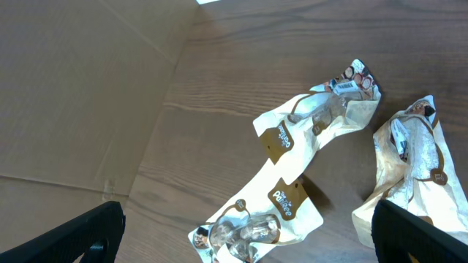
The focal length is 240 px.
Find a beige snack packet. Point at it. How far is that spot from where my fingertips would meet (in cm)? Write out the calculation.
Where the fingertips would meet: pixel (233, 215), depth ≈ 9.5 cm
Beige snack packet: pixel (327, 112), depth ≈ 39.7 cm
Ahead = object depth − fingertip depth = 39.7 − 9.5 = 30.2 cm
Right of the fingertips ≈ 15.4 cm
Down from the fingertips ≈ -6.6 cm
Total distance = √(ahead² + right² + down²) = √(30.2² + 15.4² + (-6.6)²) = 34.5 cm
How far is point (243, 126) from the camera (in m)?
0.509
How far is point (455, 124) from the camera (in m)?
0.336
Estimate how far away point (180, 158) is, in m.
0.563
